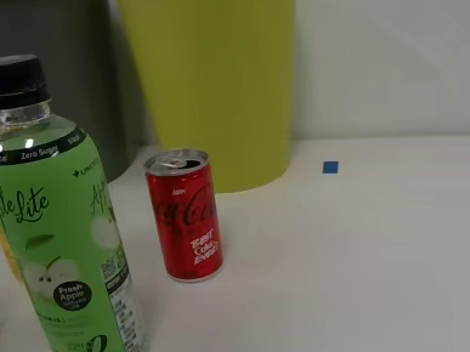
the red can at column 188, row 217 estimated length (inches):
4.3
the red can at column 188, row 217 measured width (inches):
2.0
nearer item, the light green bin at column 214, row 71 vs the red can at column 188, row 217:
red can
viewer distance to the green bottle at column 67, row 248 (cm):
26.4
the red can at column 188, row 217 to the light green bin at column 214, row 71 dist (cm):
18.3
